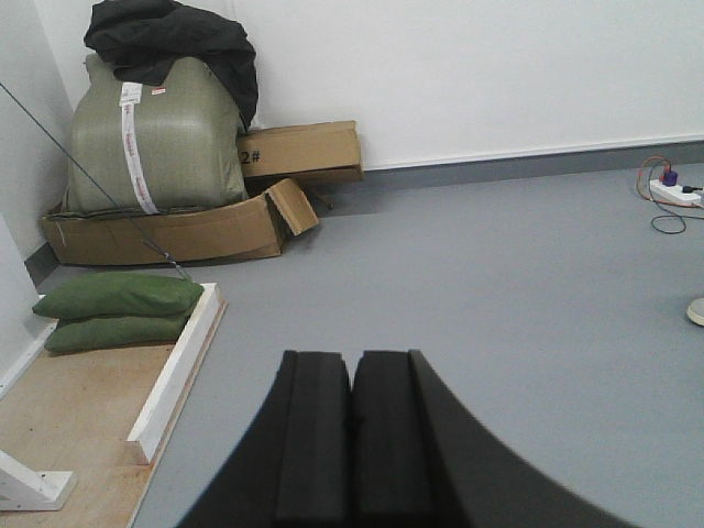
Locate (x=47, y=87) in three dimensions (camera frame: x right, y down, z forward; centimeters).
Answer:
(-126.2, -66.4, 228.8)

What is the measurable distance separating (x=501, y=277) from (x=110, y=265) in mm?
1497

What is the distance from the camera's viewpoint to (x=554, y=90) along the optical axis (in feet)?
7.482

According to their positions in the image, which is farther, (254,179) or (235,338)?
(254,179)

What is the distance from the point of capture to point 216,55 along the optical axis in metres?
2.044

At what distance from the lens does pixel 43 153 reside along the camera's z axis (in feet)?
7.279

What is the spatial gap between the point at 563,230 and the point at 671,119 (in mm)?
804

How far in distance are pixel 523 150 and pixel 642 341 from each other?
117.7 cm

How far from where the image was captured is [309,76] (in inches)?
90.79

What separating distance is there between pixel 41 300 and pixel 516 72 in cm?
192.9

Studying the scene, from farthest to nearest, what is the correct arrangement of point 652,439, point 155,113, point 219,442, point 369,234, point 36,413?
1. point 369,234
2. point 155,113
3. point 36,413
4. point 219,442
5. point 652,439

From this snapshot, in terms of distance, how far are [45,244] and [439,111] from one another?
1705mm

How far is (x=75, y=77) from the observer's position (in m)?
2.377

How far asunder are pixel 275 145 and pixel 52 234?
0.906m

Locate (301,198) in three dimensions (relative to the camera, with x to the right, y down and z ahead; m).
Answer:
(-0.199, -0.194, 2.199)

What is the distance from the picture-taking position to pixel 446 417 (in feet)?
0.352

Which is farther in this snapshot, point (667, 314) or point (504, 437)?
point (667, 314)

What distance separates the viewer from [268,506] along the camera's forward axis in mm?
87

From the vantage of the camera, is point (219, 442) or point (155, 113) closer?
point (219, 442)

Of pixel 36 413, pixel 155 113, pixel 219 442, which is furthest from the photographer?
pixel 155 113

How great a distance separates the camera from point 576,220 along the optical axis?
6.797 feet

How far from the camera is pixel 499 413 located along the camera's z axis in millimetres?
1291

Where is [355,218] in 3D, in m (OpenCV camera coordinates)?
(0.019, -0.121, 2.326)
